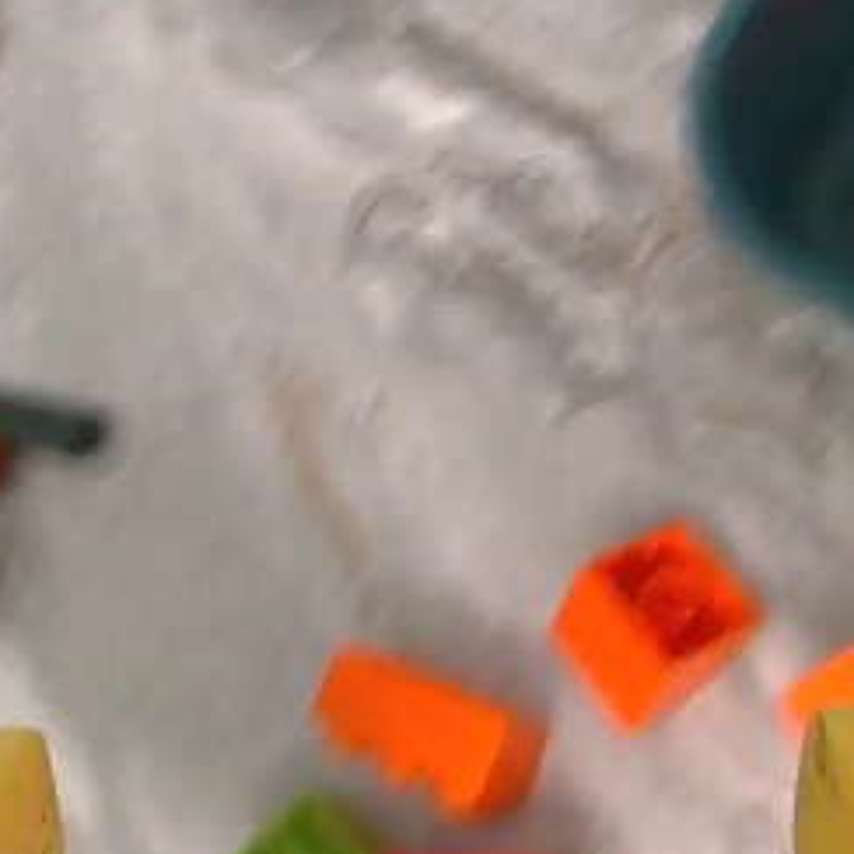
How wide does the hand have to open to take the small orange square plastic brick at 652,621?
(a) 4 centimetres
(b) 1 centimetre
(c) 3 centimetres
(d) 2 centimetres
(a)
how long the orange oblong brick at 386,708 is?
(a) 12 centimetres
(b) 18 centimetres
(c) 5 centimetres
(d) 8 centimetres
(c)
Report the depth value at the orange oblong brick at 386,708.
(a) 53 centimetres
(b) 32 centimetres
(b)
